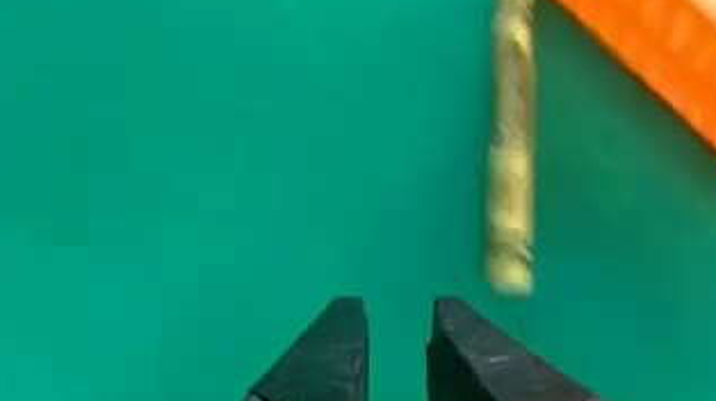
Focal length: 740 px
From where the picture was taken, the single yellow-gold crayon at pixel (x=509, y=128) is about 178 mm away.
Pixel (x=361, y=244) and the single yellow-gold crayon at pixel (x=509, y=128) are 45 mm apart.
Between pixel (x=64, y=342) and the orange basket at pixel (x=710, y=46), the one that comes first in depth is the orange basket at pixel (x=710, y=46).
The direct distance between pixel (x=64, y=342) and the orange basket at pixel (x=710, y=46) works out to 155 mm.
Going straight from pixel (x=623, y=74) to pixel (x=655, y=260) covers 47 mm.
The distance from the camera to pixel (x=256, y=39) is 195 mm.
The distance from pixel (x=256, y=39) to pixel (x=486, y=290) is 88 mm.
From the lens, pixel (x=35, y=242) is about 185 mm away.
